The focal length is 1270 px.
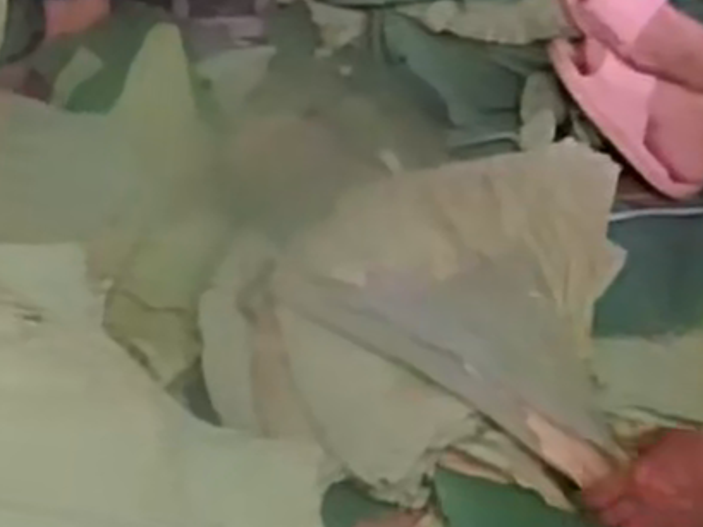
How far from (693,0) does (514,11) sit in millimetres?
310

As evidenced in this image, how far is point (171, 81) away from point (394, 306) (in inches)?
19.35

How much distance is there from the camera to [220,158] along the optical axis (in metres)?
1.42

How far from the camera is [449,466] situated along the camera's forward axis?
1.11 meters

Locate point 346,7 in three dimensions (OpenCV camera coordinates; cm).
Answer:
(-0.8, -33.8, 166.0)

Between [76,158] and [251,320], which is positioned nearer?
[251,320]

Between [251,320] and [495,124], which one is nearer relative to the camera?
[251,320]

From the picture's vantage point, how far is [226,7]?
5.457 feet

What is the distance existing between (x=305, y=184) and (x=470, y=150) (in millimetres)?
189

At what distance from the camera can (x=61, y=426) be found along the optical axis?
692 mm

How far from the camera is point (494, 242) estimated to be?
1310 millimetres

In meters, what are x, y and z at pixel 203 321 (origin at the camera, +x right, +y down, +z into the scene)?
(-0.135, 0.052, 1.153)

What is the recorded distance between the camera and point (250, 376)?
109.3 centimetres

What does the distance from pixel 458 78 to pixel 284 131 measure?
23.0 centimetres

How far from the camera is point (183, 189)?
4.576ft

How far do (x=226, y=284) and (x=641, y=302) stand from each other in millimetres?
410

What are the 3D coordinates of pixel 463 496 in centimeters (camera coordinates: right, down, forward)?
(9.2, 19.5, 109.1)

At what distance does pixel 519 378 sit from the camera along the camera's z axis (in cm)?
116.0

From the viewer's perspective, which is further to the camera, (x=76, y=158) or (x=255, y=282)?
(x=76, y=158)

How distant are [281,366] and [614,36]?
0.60m

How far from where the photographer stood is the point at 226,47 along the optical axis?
5.131 ft
